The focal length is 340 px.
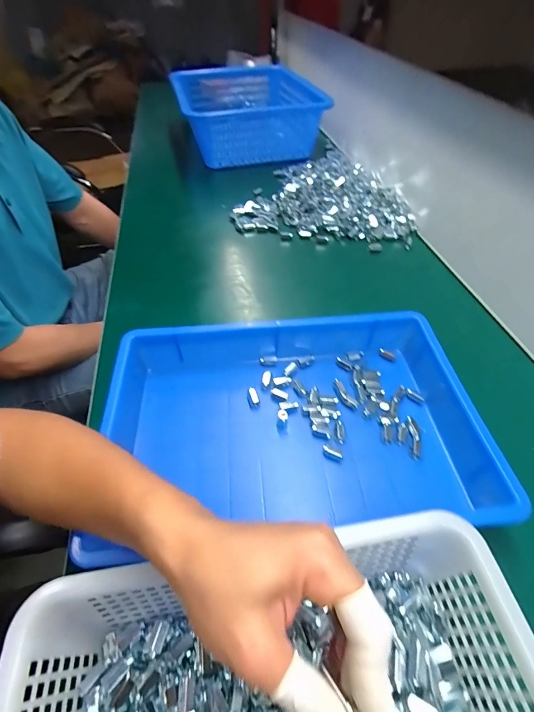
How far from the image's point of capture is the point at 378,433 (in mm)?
381

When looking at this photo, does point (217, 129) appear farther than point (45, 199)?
Yes

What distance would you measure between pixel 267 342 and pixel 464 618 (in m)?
0.313

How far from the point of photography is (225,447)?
0.387 metres

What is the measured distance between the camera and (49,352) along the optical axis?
0.555 meters

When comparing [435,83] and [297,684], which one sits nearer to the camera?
[297,684]

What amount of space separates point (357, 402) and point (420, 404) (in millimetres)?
73

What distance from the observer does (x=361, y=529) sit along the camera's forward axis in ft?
0.816

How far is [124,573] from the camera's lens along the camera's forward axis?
0.756 ft

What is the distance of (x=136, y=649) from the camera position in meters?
0.251

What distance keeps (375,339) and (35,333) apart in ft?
1.735

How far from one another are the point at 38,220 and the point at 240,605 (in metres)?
0.734

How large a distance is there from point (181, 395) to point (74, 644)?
0.795 feet

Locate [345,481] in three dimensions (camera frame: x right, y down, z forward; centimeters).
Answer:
(8.0, 12.9, 34.7)

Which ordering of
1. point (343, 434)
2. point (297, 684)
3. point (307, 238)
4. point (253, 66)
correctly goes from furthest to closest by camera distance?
point (253, 66) → point (307, 238) → point (343, 434) → point (297, 684)

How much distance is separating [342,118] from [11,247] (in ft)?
2.796

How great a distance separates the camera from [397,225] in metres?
0.648

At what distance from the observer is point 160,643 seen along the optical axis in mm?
241

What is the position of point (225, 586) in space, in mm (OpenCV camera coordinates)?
(-20, 110, 161)

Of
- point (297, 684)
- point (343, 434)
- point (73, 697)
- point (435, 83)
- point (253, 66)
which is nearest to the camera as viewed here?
point (297, 684)

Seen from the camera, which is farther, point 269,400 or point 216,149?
point 216,149

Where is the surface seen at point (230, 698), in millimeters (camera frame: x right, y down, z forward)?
(-25, 234, 230)

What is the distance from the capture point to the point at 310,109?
0.781 m
